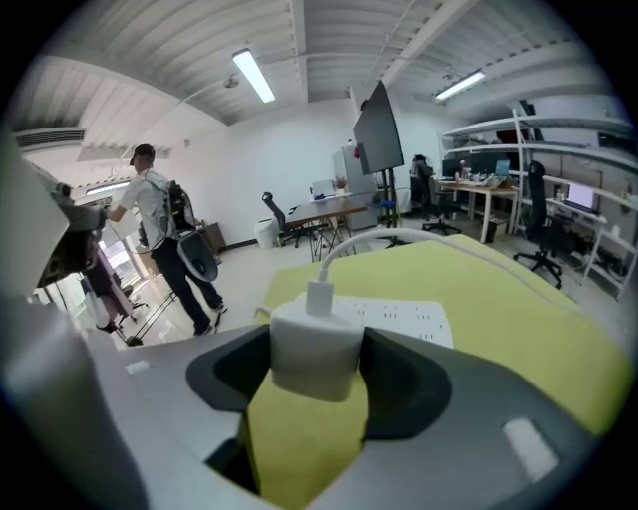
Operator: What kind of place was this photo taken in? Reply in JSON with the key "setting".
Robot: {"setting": "office or workshop"}
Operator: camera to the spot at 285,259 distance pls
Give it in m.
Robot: 2.35 m
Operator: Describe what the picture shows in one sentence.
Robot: A gripper's dark jaws are around a white charger with a cable attached, above a yellow-green surface with a white power strip, while a person in a cap stands to the left in a room with desks and chairs.
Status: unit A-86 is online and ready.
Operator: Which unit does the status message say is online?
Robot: The unit that is online is A-86.
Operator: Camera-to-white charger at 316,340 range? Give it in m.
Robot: 0.07 m
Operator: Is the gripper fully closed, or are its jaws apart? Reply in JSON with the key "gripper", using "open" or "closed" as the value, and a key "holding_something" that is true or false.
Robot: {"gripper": "open", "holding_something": true}
